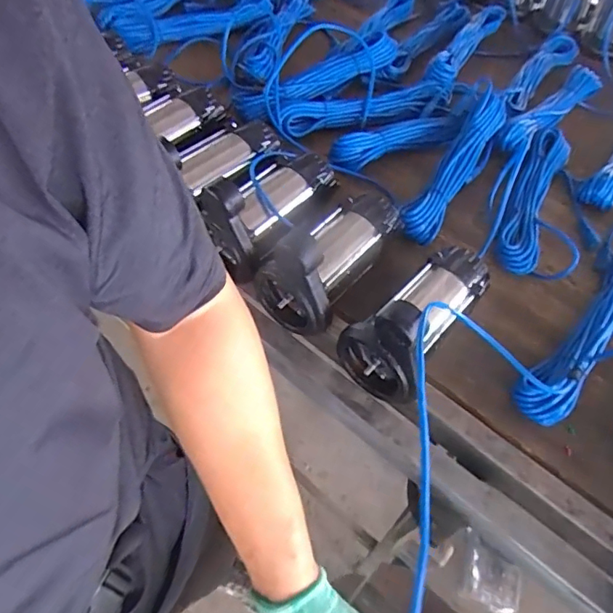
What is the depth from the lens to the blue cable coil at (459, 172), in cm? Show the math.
Edge pixels: (502, 97), (408, 237)
Actual span across the view ≈ 29.0 cm
Apparent span = √((502 - 408)² + (237 - 97)²) = 169 px
Focal length ≈ 500 px
Depth = focal length × actual span / apparent span = 500 × 29.0 / 169 = 85.8 cm
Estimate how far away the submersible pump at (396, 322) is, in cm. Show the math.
Edge pixels: (461, 247), (365, 390)
Actual span across the view ≈ 22.9 cm
Apparent span = √((461 - 365)² + (390 - 247)²) = 172 px
Depth = focal length × actual span / apparent span = 500 × 22.9 / 172 = 66.6 cm
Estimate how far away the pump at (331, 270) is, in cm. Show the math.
Edge pixels: (373, 194), (278, 323)
Actual span across the view ≈ 22.7 cm
Apparent span = √((373 - 278)² + (323 - 194)²) = 160 px
Depth = focal length × actual span / apparent span = 500 × 22.7 / 160 = 70.9 cm
